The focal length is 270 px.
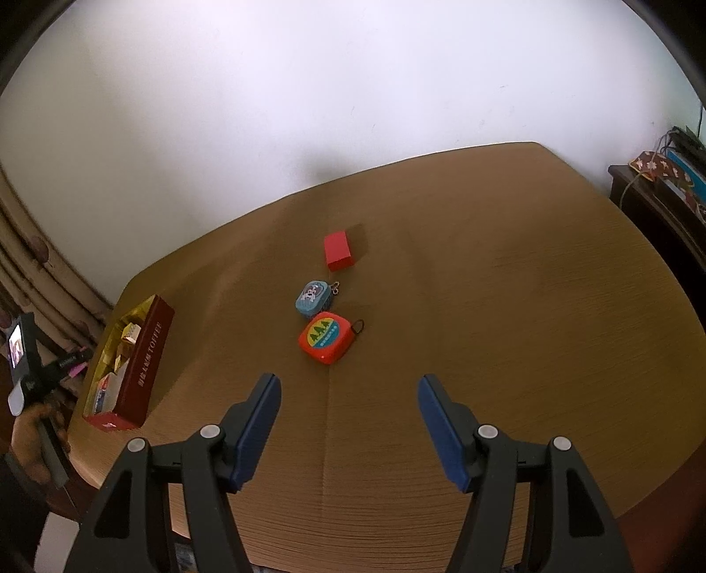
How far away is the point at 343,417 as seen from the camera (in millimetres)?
221

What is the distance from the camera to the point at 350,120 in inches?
16.49

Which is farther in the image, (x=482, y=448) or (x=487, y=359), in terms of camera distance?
(x=487, y=359)

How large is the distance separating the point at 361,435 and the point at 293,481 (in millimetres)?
74

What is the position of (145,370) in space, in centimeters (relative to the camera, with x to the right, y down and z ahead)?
(-31.4, 10.2, 33.2)

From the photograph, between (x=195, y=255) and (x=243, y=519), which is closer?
(x=243, y=519)

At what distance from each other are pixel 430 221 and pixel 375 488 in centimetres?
31.0

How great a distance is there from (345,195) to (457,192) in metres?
0.199

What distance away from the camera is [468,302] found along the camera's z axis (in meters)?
0.245

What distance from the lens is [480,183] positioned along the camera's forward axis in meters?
0.353

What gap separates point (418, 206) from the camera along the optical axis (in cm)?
36.6

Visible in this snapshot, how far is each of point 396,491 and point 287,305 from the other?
245 millimetres

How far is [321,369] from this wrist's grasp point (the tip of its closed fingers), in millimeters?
136

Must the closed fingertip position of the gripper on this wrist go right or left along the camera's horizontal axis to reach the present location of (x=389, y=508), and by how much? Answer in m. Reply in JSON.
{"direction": "right", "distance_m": 0.031}

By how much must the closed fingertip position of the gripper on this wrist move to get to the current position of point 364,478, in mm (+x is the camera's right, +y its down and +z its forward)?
(13, 99, 53)

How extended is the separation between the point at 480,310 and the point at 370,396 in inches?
5.07

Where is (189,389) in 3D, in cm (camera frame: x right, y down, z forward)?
(-21.1, 11.4, 30.9)

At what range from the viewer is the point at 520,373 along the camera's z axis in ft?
0.608

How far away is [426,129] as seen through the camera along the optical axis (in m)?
0.419

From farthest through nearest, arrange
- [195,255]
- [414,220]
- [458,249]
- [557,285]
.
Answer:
[195,255] → [414,220] → [458,249] → [557,285]

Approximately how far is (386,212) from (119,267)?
93.9 centimetres

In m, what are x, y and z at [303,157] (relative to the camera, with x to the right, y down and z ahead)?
(-0.086, -0.294, 0.481)

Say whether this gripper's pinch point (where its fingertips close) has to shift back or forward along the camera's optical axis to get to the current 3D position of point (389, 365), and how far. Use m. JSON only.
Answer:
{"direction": "forward", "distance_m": 0.108}

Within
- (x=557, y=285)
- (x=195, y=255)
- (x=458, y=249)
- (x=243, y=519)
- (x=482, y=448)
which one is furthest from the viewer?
(x=195, y=255)

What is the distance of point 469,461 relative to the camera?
65 millimetres

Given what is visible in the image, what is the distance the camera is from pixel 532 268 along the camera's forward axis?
0.776 ft

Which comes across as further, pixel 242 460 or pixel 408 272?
pixel 408 272
